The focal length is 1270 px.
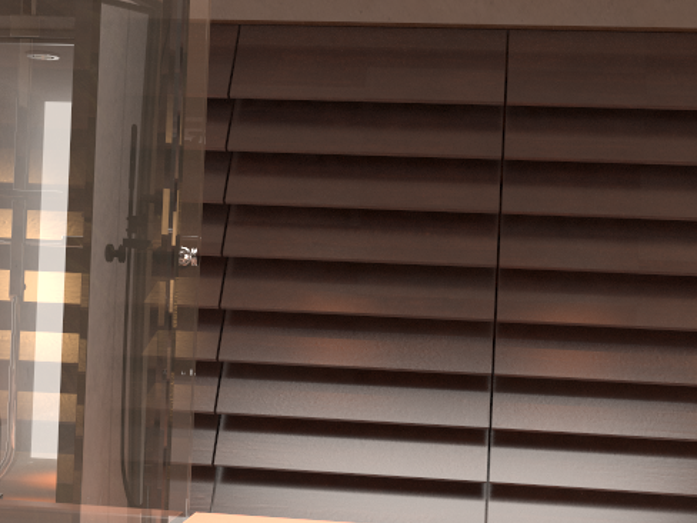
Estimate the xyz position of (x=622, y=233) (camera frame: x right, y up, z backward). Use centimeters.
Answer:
(96, 10, -447)

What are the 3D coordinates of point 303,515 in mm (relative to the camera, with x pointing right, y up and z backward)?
(-161, -907, -4501)

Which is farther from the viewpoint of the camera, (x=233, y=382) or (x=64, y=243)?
(x=233, y=382)

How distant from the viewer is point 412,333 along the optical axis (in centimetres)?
453

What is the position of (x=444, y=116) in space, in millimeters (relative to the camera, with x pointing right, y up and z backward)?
(343, 516, -4548)

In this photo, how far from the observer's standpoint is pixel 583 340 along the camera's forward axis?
4475mm

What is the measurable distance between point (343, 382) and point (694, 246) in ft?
4.32

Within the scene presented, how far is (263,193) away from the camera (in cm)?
454

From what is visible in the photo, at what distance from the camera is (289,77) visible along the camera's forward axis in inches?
180

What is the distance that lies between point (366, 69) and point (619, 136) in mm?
920

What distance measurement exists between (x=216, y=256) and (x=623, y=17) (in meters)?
1.68

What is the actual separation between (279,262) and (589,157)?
3.80 feet

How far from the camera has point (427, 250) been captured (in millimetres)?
4483

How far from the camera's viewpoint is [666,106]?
4395 mm

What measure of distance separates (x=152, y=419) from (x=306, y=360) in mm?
3987

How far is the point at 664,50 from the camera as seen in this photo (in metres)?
4.51

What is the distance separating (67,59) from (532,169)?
4.19 metres

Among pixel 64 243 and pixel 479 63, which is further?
pixel 479 63

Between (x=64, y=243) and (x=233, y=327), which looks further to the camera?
(x=233, y=327)

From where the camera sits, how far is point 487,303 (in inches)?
176

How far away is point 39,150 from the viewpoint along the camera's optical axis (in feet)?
1.25
